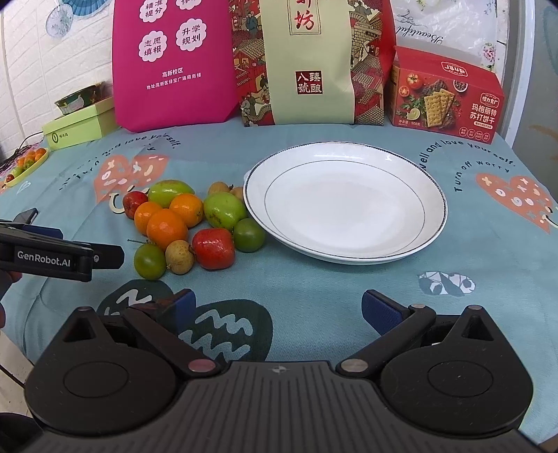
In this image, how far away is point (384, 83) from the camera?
0.360 metres

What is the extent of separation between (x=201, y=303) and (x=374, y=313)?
4.83 inches

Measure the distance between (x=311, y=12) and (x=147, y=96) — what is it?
348 mm

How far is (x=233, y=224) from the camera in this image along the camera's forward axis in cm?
22.9

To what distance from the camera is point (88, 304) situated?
0.569 feet

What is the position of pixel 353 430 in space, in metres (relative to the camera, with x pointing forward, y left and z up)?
(0.036, -0.014, -0.038)

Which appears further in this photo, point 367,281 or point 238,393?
point 367,281

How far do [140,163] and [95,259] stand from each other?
0.799 ft

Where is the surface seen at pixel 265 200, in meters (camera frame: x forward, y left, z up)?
(0.255, 0.014, 0.025)

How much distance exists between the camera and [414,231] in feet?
0.703

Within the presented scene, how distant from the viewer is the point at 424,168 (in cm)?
30.8

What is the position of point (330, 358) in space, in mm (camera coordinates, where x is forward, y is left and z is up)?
(139, -30, -79)

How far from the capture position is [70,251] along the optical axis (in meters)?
0.118

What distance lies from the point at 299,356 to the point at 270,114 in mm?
386

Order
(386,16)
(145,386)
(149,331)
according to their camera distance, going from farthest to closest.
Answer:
(386,16), (149,331), (145,386)

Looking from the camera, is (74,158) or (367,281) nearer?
(367,281)

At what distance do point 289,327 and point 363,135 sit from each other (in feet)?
1.077

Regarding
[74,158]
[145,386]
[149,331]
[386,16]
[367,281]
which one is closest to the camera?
[145,386]

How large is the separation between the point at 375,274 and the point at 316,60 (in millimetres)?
323

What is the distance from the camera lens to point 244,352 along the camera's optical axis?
146mm

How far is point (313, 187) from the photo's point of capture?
28.2 cm

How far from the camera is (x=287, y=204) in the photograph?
0.859 ft
